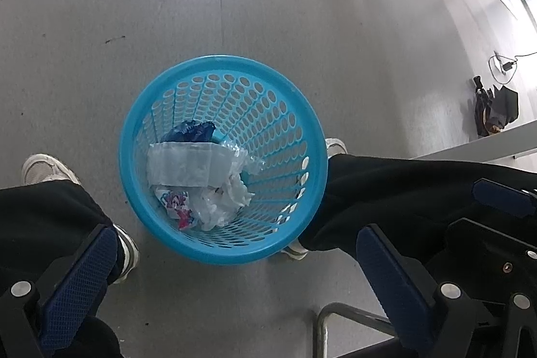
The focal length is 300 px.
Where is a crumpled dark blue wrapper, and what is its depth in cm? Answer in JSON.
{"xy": [194, 132], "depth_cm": 47.6}
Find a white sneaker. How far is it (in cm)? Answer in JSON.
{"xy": [48, 168], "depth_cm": 43.7}
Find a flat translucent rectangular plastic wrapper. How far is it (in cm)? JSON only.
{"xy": [186, 165], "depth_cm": 45.9}
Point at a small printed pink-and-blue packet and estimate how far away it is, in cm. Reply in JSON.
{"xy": [179, 207], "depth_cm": 42.1}
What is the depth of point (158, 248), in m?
0.523
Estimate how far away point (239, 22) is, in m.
0.691
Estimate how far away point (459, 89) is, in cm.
96.8
